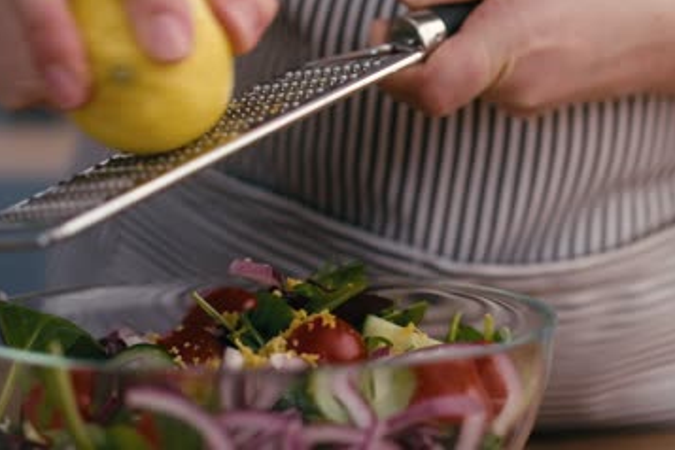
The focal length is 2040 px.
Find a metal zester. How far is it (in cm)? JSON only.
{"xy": [210, 148], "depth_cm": 73.3}
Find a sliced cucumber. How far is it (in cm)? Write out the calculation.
Position in the image: (373, 390)
Endpoints: (312, 398), (415, 386)
Apparent size = √((415 - 312)² + (398 - 386)²) = 104 px
Real size ≈ 3.5 cm
Depth = focal length · real size / apparent size = 2040 · 3.5 / 104 = 68.7 cm
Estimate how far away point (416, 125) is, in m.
1.037
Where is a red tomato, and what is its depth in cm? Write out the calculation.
Position in the image: (464, 382)
Endpoints: (416, 377), (507, 386)
Apparent size = √((507 - 416)² + (386 - 377)²) = 91 px
Real size ≈ 3.2 cm
Depth = focal length · real size / apparent size = 2040 · 3.2 / 91 = 71.7 cm
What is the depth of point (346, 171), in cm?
104.9
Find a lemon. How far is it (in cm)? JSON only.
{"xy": [142, 80], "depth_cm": 73.5}
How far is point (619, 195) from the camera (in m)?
1.064
